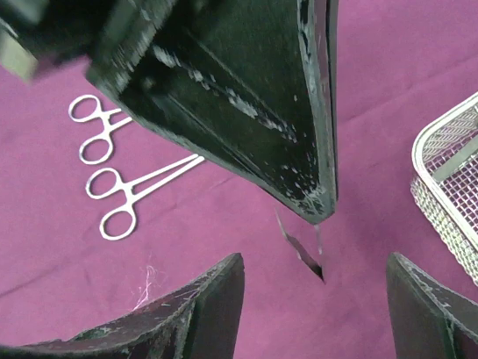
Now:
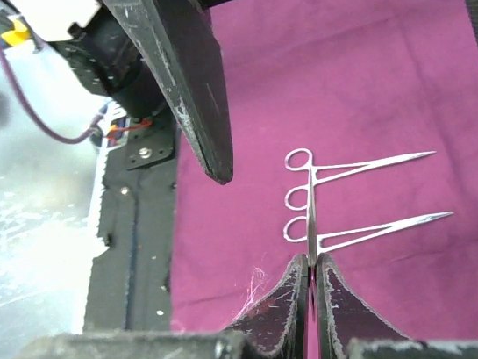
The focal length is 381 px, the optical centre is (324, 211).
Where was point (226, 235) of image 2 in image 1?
[14, 214]
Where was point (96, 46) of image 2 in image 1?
out of view
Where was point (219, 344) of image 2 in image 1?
on the gripper
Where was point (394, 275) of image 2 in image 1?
[216, 201]
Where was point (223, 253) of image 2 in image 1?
[14, 235]
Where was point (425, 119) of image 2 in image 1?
hidden
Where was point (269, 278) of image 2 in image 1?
[81, 245]
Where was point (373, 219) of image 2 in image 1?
[183, 152]
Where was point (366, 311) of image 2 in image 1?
on the gripper
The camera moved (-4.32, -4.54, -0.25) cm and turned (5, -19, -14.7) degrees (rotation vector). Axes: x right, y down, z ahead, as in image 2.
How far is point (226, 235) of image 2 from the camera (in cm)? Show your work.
Same point in image 1: (14, 214)
Lens distortion: too large to triangulate
Estimated depth ≈ 40.2 cm
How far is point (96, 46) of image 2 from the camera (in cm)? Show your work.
Same point in image 1: out of view, so can't triangulate
Estimated depth ≈ 39.6 cm
